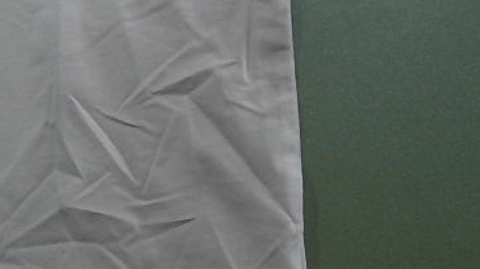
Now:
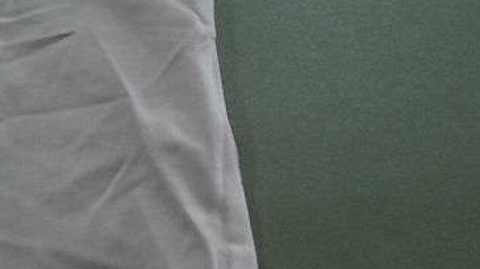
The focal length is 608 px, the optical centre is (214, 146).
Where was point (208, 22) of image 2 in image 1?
[298, 221]
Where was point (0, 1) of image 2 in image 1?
[138, 186]
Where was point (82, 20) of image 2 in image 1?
[200, 208]
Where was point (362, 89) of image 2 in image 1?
out of view
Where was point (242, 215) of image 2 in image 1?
out of view
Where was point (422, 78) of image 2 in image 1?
out of view
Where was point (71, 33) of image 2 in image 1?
[192, 218]
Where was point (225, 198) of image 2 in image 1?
out of view
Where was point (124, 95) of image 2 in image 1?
out of view
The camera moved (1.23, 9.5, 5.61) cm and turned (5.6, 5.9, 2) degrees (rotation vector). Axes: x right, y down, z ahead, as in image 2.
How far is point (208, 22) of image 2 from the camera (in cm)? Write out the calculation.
Same point in image 1: (298, 221)
Lens distortion: small
Without the rotation = (298, 221) rotated by (-5.6, -5.9, -2) degrees = (239, 279)
Shift in y = 279 - 22 = 257 px
Pixels from centre = 279 - 146 = 133 px
Depth = (focal length * move down - pixels from centre * move ahead) / shift = (608 * 9.5 - 133 * 5.61) / 257 = (5776 - 746.13) / 257 = 5029.87 / 257 = 19.6 cm
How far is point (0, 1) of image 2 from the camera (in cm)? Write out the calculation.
Same point in image 1: (138, 186)
Lens distortion: small
Without the rotation = (138, 186) rotated by (-5.6, -5.9, -2) degrees = (75, 251)
Shift in y = 251 - 1 = 250 px
Pixels from centre = 251 - 146 = 105 px
Depth = (focal length * move down - pixels from centre * move ahead) / shift = (608 * 9.5 - 105 * 5.61) / 250 = (5776 - 589.05) / 250 = 5186.95 / 250 = 20.7 cm
